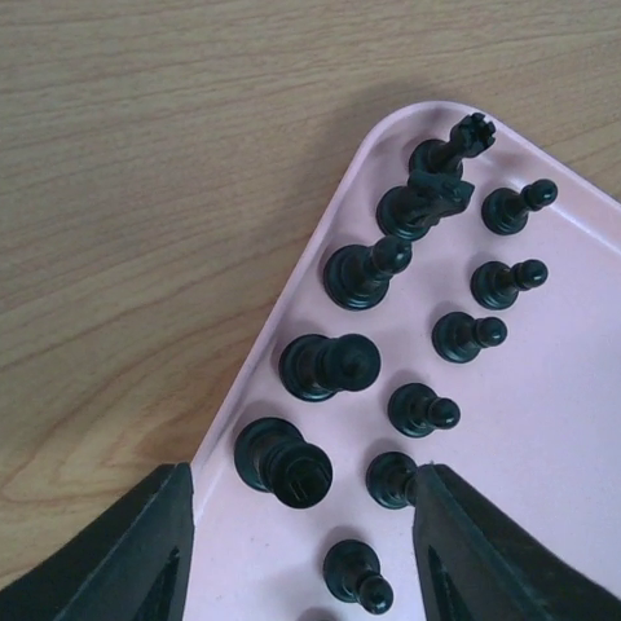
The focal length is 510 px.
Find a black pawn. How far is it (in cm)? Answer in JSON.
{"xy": [353, 578], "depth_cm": 13.0}
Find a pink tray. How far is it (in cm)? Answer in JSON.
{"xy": [586, 432], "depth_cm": 16.5}
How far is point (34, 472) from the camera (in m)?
0.126
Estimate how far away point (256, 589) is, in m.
0.132
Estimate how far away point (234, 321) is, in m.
0.144
